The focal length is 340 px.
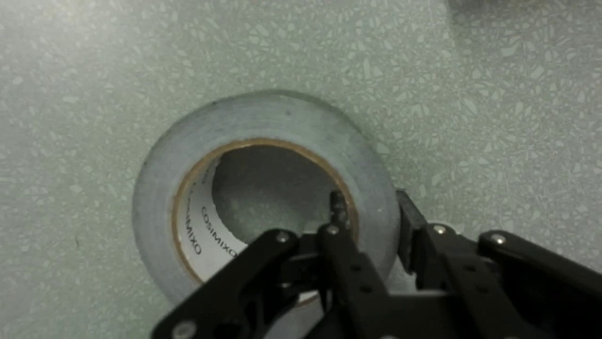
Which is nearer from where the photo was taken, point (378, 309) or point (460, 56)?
point (378, 309)

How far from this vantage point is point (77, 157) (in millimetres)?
222

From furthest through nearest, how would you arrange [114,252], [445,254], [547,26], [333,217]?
1. [114,252]
2. [547,26]
3. [333,217]
4. [445,254]

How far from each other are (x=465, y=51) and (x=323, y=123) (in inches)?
3.44

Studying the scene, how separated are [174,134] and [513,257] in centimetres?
14.0

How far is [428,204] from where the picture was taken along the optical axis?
0.641ft

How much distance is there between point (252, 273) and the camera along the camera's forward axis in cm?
10.1

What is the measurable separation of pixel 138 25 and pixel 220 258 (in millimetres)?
140

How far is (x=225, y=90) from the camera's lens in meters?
0.198

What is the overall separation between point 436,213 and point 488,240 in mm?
77

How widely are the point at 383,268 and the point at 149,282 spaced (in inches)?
6.48

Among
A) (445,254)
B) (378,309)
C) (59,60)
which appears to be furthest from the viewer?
(59,60)

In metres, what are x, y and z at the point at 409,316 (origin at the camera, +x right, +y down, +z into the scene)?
(0.027, 0.036, 0.086)

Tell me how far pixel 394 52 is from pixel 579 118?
0.325 feet

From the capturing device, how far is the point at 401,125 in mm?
188

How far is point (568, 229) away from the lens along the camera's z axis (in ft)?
0.614

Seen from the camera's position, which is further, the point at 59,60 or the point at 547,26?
the point at 59,60

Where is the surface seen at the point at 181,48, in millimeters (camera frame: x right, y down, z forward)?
(-69, -69, 196)

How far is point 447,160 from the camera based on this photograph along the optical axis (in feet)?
0.619

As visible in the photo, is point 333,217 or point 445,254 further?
point 333,217

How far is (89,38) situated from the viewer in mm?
203

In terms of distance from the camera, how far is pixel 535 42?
17.0cm

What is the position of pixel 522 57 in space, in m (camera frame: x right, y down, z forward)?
(0.110, -0.057, 0.173)
